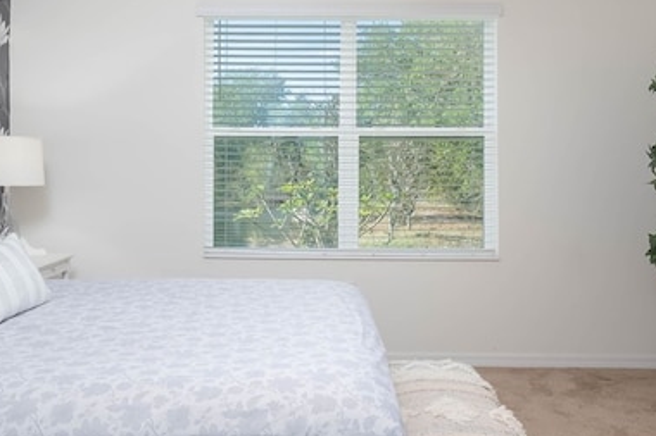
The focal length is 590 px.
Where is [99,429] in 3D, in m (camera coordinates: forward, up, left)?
(1.37, -0.47, 0.50)

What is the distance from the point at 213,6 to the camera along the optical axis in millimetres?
3649

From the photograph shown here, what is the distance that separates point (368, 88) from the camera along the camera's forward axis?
12.2 feet

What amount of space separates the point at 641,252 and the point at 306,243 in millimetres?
2113

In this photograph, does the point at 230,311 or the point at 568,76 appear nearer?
the point at 230,311

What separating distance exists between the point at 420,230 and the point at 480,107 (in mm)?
879

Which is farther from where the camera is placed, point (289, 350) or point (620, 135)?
point (620, 135)

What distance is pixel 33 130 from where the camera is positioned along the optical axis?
3.82m

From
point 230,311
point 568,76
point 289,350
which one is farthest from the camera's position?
point 568,76

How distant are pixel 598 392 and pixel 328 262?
172 cm

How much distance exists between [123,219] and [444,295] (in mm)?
2089

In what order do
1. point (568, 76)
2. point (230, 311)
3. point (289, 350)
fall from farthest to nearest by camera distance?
1. point (568, 76)
2. point (230, 311)
3. point (289, 350)

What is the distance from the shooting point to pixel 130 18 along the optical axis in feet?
12.2

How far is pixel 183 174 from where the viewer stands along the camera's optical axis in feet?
12.4

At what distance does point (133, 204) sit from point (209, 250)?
0.56 meters

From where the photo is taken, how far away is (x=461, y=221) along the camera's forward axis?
12.3ft

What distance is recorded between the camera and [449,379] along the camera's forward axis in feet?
7.39

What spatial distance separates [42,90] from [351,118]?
1964mm

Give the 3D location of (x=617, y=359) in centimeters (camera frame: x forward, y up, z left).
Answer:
(364, -88, -181)

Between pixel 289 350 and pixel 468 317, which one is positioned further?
pixel 468 317

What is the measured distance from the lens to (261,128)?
3777mm

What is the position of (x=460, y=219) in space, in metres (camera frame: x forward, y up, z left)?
(3.76, -0.01, -0.86)

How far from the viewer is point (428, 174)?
3751mm
